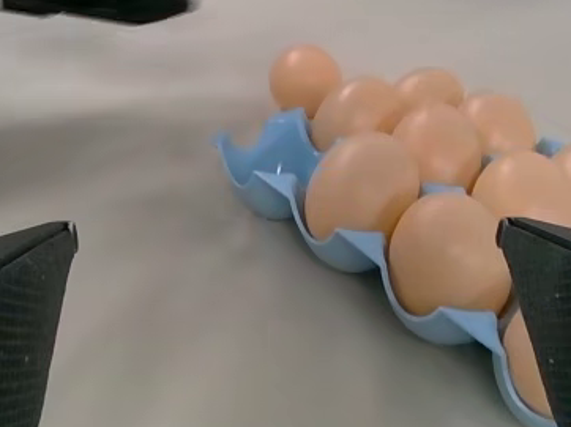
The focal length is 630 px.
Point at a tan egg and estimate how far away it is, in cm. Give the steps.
Location: (445, 259)
Edges: (447, 192), (450, 306)
Apparent size = √((450 - 447)² + (306 - 192)²) = 114 px
Actual size ≈ 4.0 cm
Distance from the camera = focal length · actual size / apparent size = 630 · 4.0 / 114 = 22.1 cm
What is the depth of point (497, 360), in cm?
19.9
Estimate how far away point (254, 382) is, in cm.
20.9
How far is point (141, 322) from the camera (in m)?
0.226
